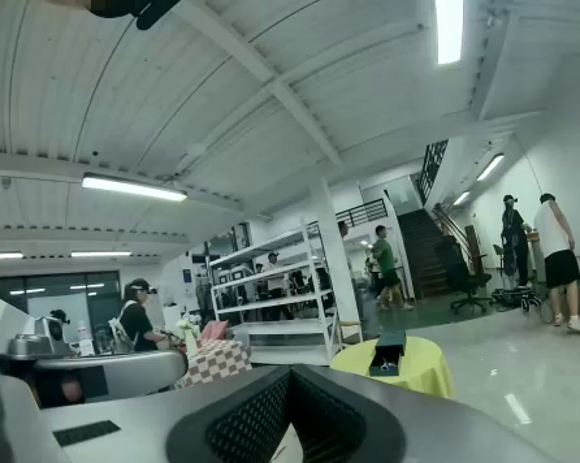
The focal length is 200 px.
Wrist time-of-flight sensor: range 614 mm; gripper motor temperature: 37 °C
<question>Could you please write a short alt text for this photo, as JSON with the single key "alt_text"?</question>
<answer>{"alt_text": "Wide-angle view of a bright indoor workspace with white shelving, a staircase and several people"}</answer>
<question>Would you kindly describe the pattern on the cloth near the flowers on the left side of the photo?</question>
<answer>It has a checkered pattern of brownish-pink and pale squares.</answer>
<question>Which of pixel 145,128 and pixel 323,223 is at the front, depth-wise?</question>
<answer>Pixel 145,128 and pixel 323,223 differ in depth, and the closer of them is pixel 145,128.</answer>
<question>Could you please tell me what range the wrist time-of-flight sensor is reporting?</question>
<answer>The wrist time-of-flight sensor is reporting a range of 614 mm.</answer>
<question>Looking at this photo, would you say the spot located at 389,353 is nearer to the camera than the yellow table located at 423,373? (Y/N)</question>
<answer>N</answer>
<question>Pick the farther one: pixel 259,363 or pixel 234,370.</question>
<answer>Between pixel 259,363 and pixel 234,370, the more distant from the lens is pixel 259,363.</answer>
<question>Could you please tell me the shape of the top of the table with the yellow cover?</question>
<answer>Round</answer>
